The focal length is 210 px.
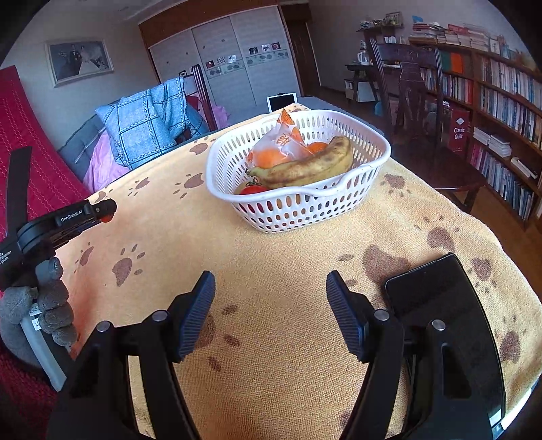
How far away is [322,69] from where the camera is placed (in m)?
3.830

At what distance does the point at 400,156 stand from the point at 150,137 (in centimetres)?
102.5

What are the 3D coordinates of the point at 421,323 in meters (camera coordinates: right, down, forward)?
(0.106, 0.070, 0.103)

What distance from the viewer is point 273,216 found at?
16.4cm

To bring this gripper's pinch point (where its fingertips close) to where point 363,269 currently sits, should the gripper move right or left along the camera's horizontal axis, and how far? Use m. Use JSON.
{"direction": "right", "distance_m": 0.077}

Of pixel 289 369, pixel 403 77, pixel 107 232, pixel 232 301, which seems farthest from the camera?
pixel 403 77

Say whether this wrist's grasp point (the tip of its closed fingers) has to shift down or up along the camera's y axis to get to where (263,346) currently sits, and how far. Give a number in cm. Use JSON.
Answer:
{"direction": "down", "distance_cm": 5.3}

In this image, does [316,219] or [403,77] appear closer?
[316,219]

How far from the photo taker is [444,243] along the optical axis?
5.55 inches

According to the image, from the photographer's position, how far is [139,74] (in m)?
2.106

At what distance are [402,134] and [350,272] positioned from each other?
3.334ft

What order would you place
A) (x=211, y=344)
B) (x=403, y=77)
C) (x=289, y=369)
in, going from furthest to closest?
(x=403, y=77)
(x=211, y=344)
(x=289, y=369)

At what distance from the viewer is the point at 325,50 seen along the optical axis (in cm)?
326.0

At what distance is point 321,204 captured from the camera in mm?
163

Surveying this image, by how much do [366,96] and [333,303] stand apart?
3.451 meters

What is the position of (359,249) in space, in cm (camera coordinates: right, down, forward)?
(8.0, 2.4, 16.9)

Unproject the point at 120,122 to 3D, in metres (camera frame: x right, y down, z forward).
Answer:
(-0.547, -0.367, 0.558)

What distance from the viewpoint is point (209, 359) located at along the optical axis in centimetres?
12.9

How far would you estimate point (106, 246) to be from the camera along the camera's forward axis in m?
0.263

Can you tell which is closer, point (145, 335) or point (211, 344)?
point (145, 335)

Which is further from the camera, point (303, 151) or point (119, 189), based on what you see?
point (119, 189)

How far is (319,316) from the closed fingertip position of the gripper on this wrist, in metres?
0.049

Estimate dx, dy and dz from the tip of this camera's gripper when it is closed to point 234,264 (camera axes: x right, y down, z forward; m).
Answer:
(-0.033, 0.003, 0.061)

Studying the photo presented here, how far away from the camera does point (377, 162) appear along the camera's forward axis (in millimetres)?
134

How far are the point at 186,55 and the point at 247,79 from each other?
1227mm

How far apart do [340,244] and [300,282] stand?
52 millimetres

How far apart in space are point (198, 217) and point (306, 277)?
158 mm
